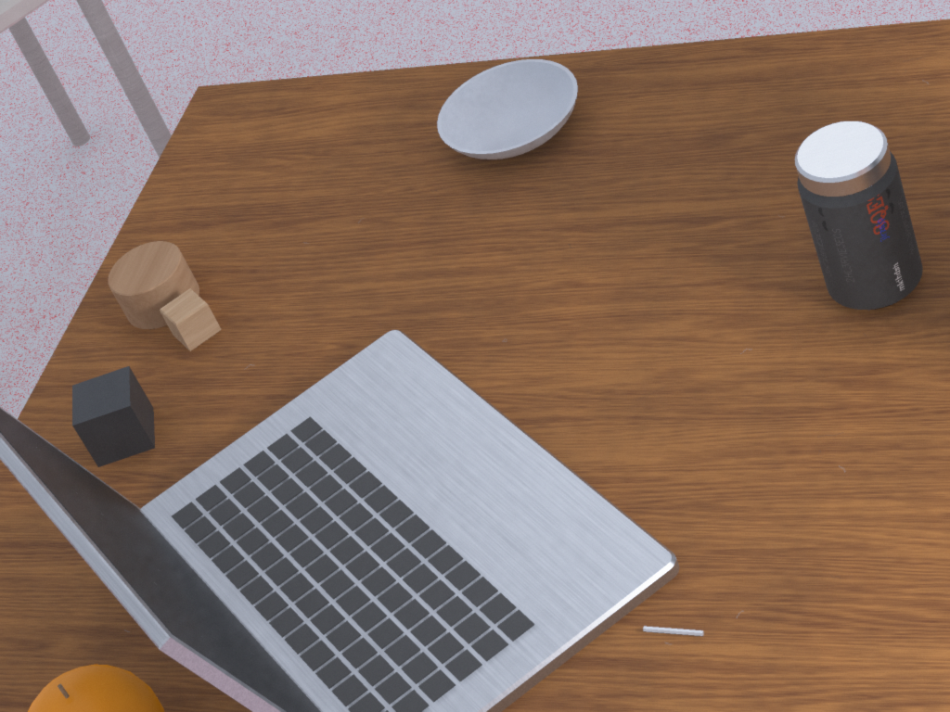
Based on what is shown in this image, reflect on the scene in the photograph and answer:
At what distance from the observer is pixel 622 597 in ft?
4.218

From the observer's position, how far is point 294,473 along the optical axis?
1.449 metres

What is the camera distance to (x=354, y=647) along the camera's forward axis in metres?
1.322

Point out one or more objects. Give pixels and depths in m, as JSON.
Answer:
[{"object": "jar", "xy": [858, 215], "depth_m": 1.348}]

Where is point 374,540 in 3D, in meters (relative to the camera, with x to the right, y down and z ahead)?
(-0.061, 0.113, 1.380)

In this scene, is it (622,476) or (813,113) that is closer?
(622,476)

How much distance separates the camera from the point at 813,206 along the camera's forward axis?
53.43 inches

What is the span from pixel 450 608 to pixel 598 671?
0.337 ft

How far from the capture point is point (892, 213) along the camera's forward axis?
4.453ft

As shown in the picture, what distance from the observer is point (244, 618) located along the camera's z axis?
1369mm

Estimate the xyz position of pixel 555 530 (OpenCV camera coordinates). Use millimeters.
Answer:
(47, 103, 1340)

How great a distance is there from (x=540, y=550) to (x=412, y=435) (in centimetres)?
14.7

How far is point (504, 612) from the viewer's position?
1305 millimetres

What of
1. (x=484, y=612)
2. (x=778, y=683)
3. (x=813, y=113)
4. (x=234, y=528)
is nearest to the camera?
(x=778, y=683)

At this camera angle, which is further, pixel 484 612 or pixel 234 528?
pixel 234 528

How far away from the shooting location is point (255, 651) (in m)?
1.295

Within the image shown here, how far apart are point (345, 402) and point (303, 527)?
107 mm

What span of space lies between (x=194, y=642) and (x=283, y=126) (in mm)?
689
